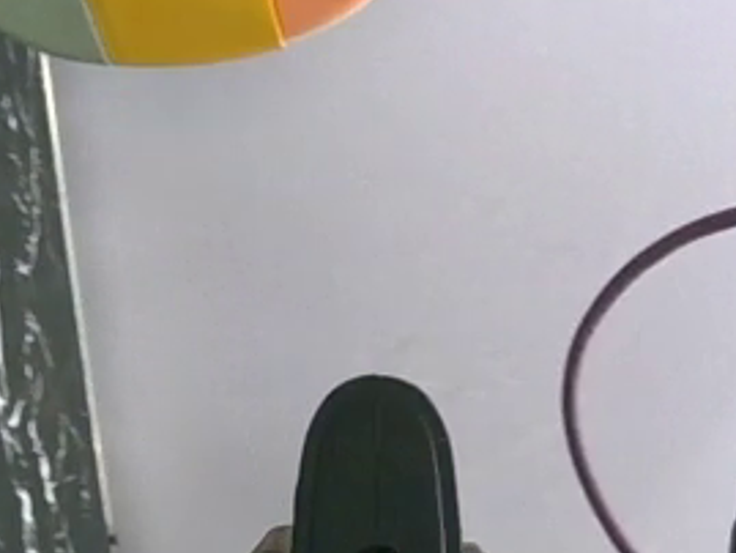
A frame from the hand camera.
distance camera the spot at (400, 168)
77.3 cm
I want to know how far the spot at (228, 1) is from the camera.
52.8 cm
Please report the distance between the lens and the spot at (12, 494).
63.2 cm
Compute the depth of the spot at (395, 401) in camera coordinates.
10.5 cm
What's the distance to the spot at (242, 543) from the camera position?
83.0 cm
